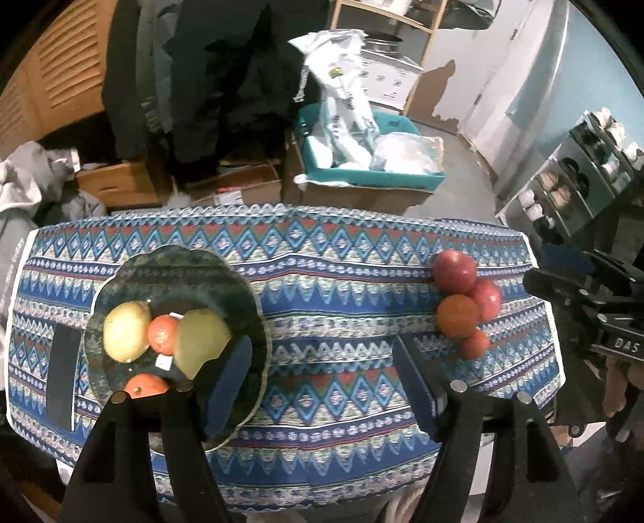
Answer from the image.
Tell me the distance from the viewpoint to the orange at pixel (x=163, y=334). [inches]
approx. 8.8 inches
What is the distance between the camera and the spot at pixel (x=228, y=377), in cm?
approx. 8.4 centimetres
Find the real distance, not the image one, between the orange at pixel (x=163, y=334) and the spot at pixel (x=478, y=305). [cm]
approx. 43.0 centimetres
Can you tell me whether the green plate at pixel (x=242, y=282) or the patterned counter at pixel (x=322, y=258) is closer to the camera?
the green plate
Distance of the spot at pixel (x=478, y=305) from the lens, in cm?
approx. 32.7 centimetres
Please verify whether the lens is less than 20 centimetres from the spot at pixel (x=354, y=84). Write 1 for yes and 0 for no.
0
